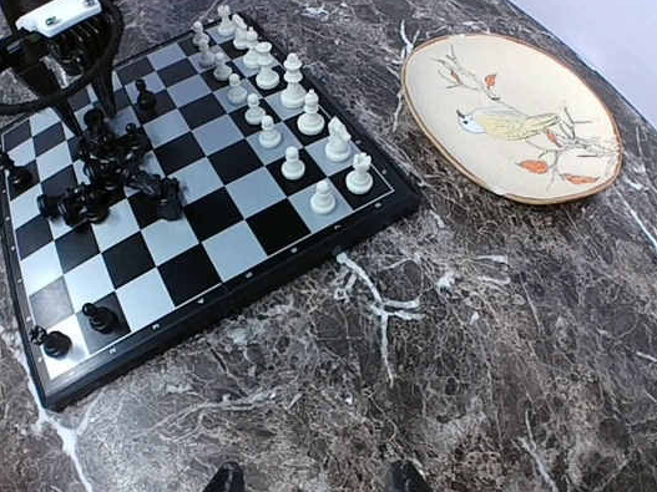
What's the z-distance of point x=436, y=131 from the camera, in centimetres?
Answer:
31.2 cm
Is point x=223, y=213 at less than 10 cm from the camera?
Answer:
no
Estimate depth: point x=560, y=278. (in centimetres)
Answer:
27.6 cm
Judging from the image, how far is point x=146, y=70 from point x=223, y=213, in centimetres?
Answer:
18.6 cm
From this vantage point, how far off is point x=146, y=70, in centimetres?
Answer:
34.6 cm
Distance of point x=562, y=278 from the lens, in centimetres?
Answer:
27.6 cm
